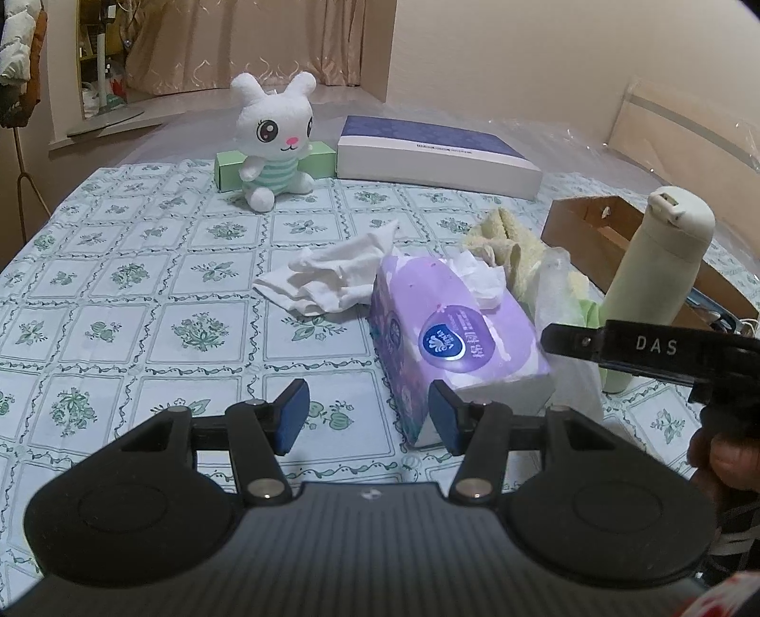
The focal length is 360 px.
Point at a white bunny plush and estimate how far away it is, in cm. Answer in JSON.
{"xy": [273, 131], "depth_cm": 38.3}
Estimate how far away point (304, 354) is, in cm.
26.5
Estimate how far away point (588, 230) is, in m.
0.37
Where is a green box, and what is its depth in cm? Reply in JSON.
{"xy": [320, 163], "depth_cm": 52.8}
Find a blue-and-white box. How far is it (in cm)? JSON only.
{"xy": [375, 148], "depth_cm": 51.7}
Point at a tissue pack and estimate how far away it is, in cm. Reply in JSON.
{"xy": [428, 326], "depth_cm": 20.9}
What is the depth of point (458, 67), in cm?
112.3
